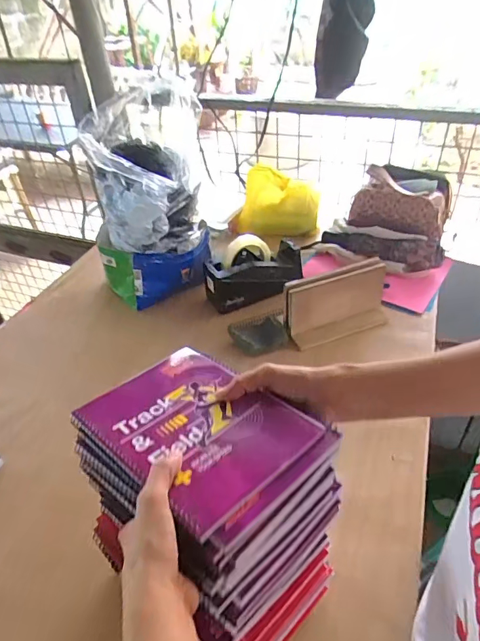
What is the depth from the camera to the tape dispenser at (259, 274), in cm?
90.5
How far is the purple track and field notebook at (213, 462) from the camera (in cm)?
41.4
